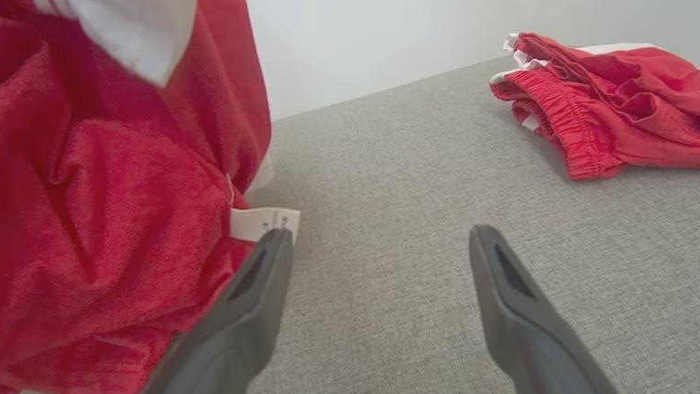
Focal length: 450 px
Not the pixel distance, the real one: how far is the point at x=498, y=110 from the point at x=457, y=320? [centimetres] Roughly is fine. Don't use digits.
Twenty-one centimetres.

What is the range offset of the point at x=513, y=159 behind the point at x=457, y=320? [centimetres] Roughly is fine. Don't use digits.
Nine centimetres.

Given the point at x=225, y=379 and the point at x=363, y=224, return the one closer to the camera.
The point at x=225, y=379.

